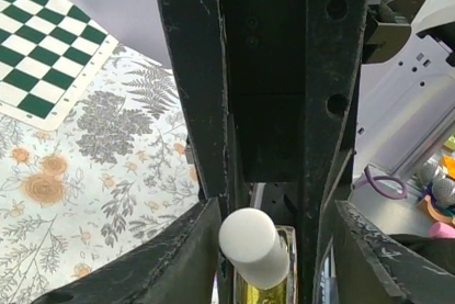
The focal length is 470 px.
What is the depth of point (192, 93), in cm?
16.9
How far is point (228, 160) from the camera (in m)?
0.171
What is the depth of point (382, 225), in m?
0.830
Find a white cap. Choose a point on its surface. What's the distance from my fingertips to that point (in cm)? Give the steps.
Where the fingertips would meet: pixel (271, 210), depth ≈ 14.9 cm
White cap: pixel (251, 247), depth ≈ 12.9 cm
Ahead = object depth - fingertip depth = 12.9 - 14.9 = -2.0 cm
Right of the fingertips ≈ -0.5 cm
Down from the fingertips ≈ 0.8 cm
Distance = √(ahead² + right² + down²) = √((-2.0)² + (-0.5)² + 0.8²) = 2.2 cm
